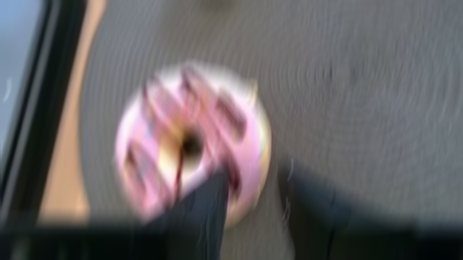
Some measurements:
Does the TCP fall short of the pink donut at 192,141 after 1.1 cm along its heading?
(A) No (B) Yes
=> (B)
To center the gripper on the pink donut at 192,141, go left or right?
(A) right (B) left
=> (B)
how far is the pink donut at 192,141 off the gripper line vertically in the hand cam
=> 0.6 cm up
